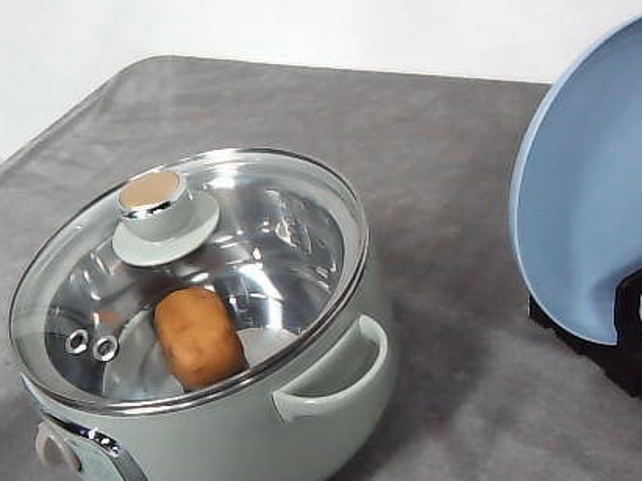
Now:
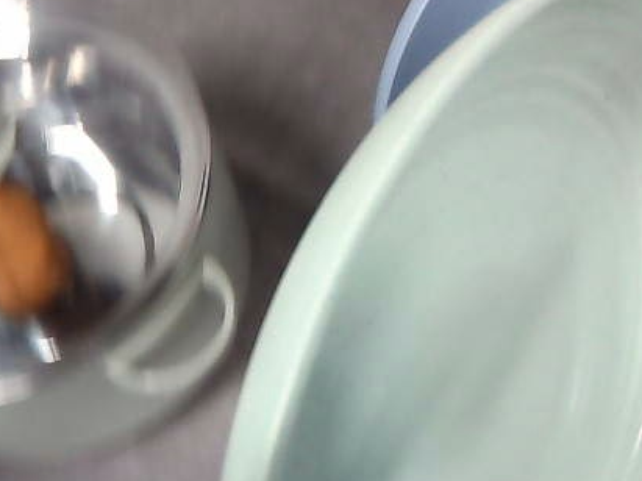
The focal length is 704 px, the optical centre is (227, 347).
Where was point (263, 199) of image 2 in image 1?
[411, 318]
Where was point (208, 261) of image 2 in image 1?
[366, 313]
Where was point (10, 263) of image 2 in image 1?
[196, 335]
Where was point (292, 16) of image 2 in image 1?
[435, 191]
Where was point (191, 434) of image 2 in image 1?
out of view
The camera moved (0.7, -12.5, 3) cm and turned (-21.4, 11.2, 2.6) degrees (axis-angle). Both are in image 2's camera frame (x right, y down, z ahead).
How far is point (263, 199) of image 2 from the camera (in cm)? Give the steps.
In image 1: (411, 318)
Lens distortion: small
With the camera's turn undone = (411, 318) rotated by (21.4, -11.2, -2.6) degrees = (270, 36)
Shift in y = 36 - 199 = -163 px
Pixels from centre = 36 - 347 = -311 px
Depth = (focal length * move down - pixels from centre * move ahead) / shift = (704 * (-12.5) - (-311) * 3) / (-163) = (-8800 - (-933)) / (-163) = -7867 / (-163) = 48.3 cm
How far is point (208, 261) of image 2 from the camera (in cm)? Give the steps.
In image 1: (366, 313)
Lens distortion: small
With the camera's turn undone = (366, 313) rotated by (21.4, -11.2, -2.6) degrees = (223, 30)
Shift in y = 30 - 261 = -231 px
Pixels from centre = 30 - 347 = -317 px
Depth = (focal length * move down - pixels from centre * move ahead) / shift = (704 * (-12.5) - (-317) * 3) / (-231) = (-8800 - (-951)) / (-231) = -7849 / (-231) = 34.0 cm
